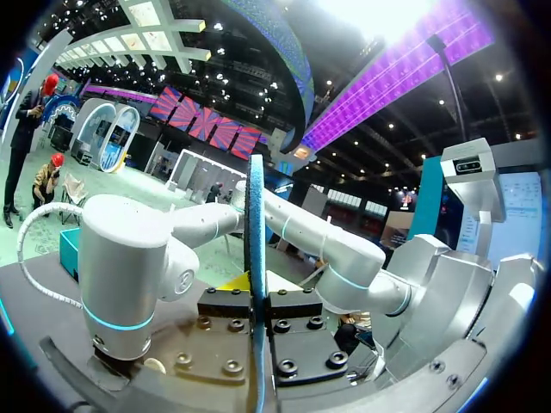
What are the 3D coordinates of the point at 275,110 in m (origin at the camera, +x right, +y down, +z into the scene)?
(0.289, -3.500, 6.053)

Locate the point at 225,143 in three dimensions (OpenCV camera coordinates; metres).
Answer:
(-1.731, -2.528, 6.930)

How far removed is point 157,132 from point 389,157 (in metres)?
9.38

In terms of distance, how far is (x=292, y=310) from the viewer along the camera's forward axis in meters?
0.08

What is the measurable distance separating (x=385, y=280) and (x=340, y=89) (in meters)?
5.28

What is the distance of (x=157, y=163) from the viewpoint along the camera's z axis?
263.68 inches

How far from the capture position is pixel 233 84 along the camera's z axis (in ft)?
17.67

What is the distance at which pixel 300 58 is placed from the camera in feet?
10.25

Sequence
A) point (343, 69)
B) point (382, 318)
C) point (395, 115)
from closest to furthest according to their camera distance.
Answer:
point (382, 318), point (343, 69), point (395, 115)

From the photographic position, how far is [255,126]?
7003 millimetres

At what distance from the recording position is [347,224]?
658.9cm

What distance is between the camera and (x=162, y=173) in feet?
22.43

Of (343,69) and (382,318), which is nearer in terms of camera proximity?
(382,318)

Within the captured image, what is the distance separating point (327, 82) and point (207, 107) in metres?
4.87

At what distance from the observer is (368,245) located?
0.36m

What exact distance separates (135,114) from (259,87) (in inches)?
171.71

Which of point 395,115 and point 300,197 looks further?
point 300,197

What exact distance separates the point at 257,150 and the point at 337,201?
3.75m

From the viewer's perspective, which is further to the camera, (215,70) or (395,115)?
(215,70)

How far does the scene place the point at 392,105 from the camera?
3.60m

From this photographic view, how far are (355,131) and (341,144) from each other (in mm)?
1006

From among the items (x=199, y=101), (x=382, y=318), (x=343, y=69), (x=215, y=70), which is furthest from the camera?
(x=199, y=101)

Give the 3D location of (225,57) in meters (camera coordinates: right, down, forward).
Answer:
(-1.301, -4.606, 4.138)
